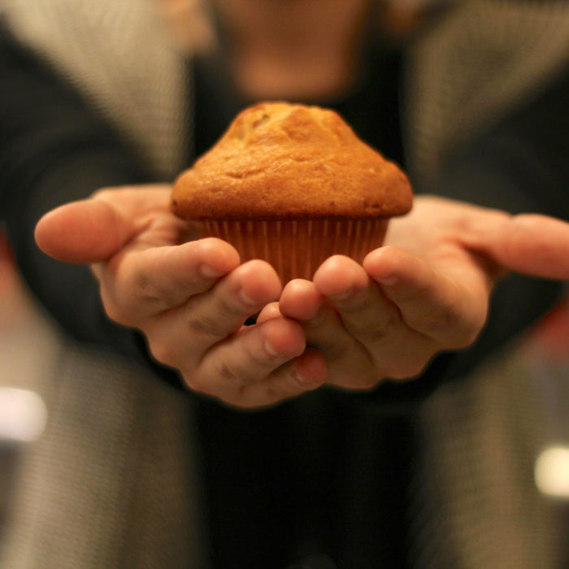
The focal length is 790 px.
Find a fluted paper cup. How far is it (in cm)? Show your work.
Pixel: (297, 241)
Edges: (200, 233), (382, 241)
Span in pixels = √((382 - 200)² + (241 - 233)²) = 182 px
Physical span ≈ 6.0 cm
Distance = focal length · physical span / span in pixels = 790 · 6.0 / 182 = 26.0 cm
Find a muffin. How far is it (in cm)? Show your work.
Pixel: (292, 189)
Edges: (176, 181), (412, 197)
Span in pixels = √((412 - 176)² + (197 - 181)²) = 237 px
Physical span ≈ 7.7 cm
Distance = focal length · physical span / span in pixels = 790 · 7.7 / 237 = 25.7 cm
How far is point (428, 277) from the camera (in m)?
0.210
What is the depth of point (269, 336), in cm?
21.2
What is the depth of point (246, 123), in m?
0.277
